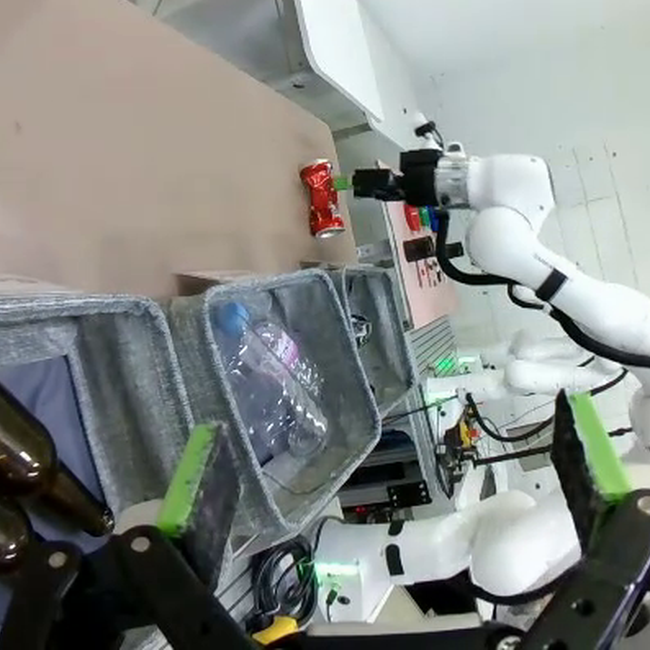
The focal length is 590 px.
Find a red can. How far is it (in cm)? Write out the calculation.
Location: (325, 215)
Opposite edges: (312, 162), (329, 236)
Apparent span = sqrt((329 - 312)^2 + (236 - 162)^2) = 76 px
True span: about 12.6 cm
Depth = focal length * true span / apparent span = 590 * 12.6 / 76 = 97.8 cm
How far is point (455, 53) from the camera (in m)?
3.32
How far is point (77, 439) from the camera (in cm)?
39.2
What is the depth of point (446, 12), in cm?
274.2
